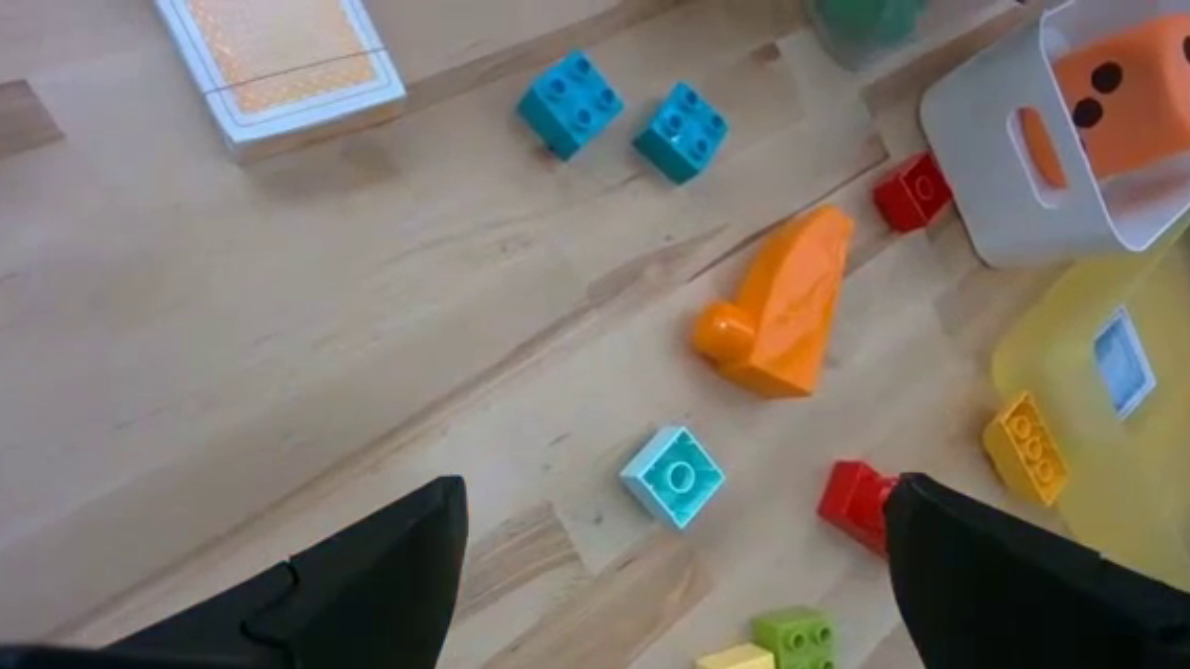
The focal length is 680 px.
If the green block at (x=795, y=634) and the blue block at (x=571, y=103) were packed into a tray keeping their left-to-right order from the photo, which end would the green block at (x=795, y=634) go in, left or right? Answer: right
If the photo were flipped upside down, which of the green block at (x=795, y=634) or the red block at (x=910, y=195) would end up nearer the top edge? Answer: the green block
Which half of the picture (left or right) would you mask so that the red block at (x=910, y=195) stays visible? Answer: left
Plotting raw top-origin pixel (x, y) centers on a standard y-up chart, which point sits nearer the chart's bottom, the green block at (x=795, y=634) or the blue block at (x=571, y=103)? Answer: the blue block
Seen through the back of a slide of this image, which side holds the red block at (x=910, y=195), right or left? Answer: left
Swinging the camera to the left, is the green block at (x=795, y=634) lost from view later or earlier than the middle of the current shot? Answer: earlier
